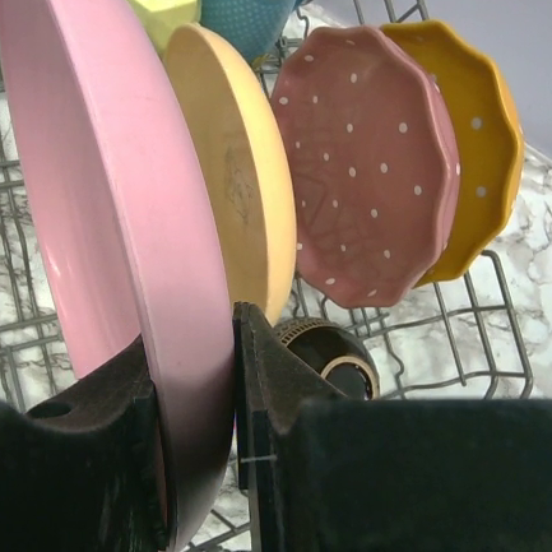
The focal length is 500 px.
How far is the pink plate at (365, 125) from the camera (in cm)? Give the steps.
Actual span ≈ 17.8 cm
Edges: (349, 28), (392, 303)
Span in pixels = √((392 − 349)² + (303 − 28)²) = 278 px
Depth = focal length × actual span ÷ span in pixels = 500 × 17.8 ÷ 278 = 32.0 cm
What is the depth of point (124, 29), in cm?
9.7
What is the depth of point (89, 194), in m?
0.224
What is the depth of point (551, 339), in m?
0.550
